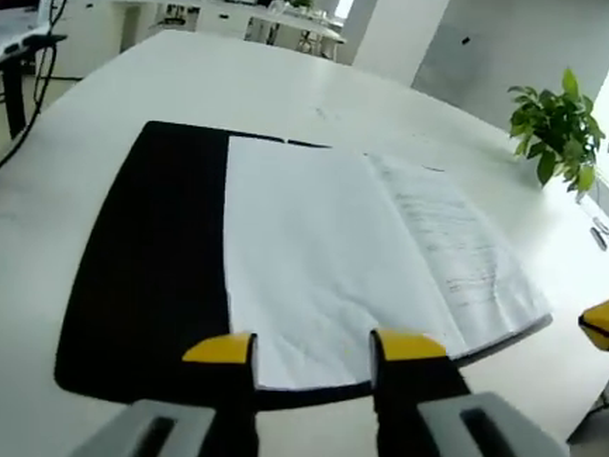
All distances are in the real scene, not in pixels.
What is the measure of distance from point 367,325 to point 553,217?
0.689 metres

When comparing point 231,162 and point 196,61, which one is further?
point 196,61

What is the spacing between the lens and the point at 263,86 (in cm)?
52.6

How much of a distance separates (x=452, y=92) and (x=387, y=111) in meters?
2.851

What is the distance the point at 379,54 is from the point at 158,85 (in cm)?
267.7

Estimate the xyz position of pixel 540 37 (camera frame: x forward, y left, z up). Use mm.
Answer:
(1663, -2244, 1733)

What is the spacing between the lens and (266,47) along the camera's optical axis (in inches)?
33.30

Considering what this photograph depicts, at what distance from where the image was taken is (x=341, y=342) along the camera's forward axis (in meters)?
0.196

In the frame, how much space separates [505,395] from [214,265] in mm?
276

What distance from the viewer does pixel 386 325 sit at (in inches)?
8.40

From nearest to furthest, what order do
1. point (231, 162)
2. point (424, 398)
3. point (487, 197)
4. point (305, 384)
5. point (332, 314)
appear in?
point (424, 398) < point (305, 384) < point (332, 314) < point (231, 162) < point (487, 197)

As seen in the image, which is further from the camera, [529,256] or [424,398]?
[529,256]

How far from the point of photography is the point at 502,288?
269 mm

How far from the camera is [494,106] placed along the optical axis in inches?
90.06

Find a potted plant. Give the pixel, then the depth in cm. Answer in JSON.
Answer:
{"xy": [557, 128], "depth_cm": 58.5}

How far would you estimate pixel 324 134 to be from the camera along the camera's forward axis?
1.444ft

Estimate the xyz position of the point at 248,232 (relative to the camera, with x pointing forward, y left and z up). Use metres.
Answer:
(0.247, 0.047, -0.004)

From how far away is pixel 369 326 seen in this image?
0.209m
